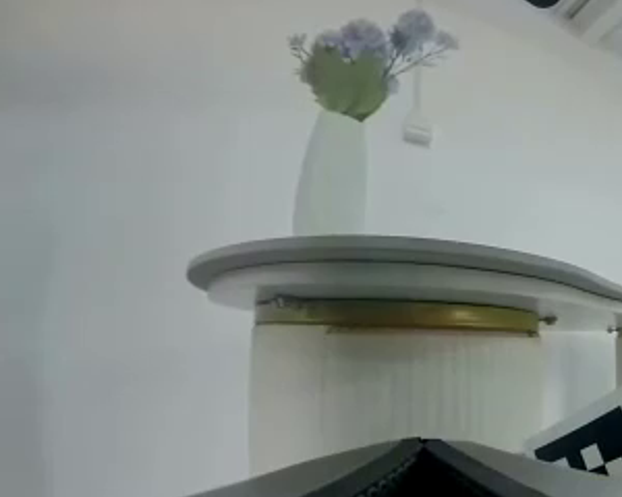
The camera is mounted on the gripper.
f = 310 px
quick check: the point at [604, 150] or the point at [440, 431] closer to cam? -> The point at [440, 431].
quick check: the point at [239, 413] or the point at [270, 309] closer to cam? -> The point at [270, 309].
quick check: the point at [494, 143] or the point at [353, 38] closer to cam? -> The point at [353, 38].
